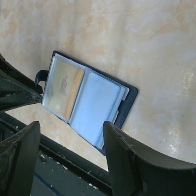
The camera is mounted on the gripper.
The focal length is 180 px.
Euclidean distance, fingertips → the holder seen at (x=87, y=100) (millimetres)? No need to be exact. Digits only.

110

